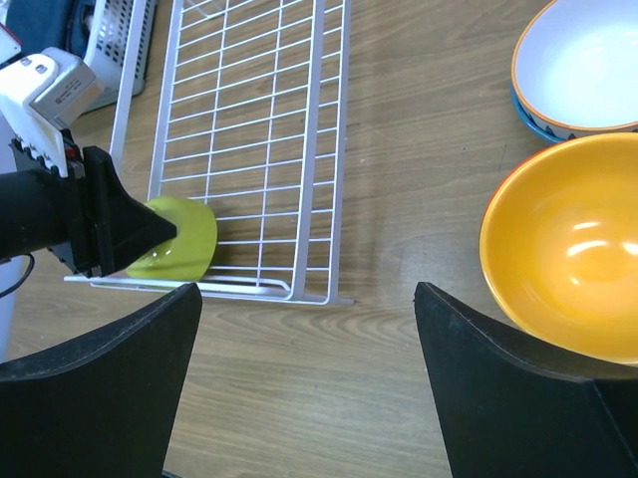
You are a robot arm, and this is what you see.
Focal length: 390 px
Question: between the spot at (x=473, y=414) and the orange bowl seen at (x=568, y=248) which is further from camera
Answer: The orange bowl seen at (x=568, y=248).

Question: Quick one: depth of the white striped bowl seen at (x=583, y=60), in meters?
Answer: Depth: 0.268 meters.

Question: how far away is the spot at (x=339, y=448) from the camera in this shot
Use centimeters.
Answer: Depth: 35.3 centimeters.

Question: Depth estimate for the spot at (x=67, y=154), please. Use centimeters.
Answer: Around 25.5 centimeters.

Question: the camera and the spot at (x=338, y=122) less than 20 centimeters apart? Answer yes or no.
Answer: no

